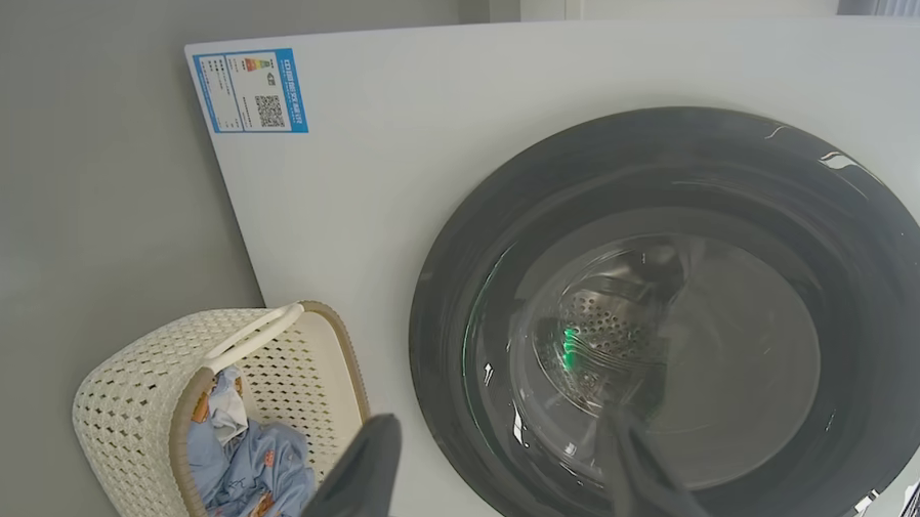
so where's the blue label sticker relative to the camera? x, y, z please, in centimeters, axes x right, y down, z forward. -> (-22.2, -21.5, 42.8)
